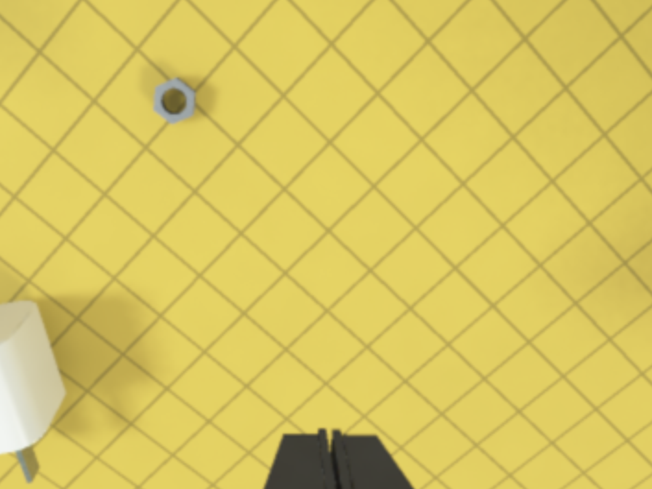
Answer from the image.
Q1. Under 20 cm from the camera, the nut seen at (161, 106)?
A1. Yes

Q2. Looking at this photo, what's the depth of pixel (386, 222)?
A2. 16.7 cm

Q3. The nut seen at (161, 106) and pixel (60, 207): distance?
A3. 4.0 cm

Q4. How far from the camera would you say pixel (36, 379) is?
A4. 14.6 cm

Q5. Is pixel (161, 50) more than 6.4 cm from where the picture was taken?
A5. Yes

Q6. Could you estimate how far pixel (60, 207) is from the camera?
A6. 15.4 cm

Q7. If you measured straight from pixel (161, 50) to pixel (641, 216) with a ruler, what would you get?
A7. 13.5 cm

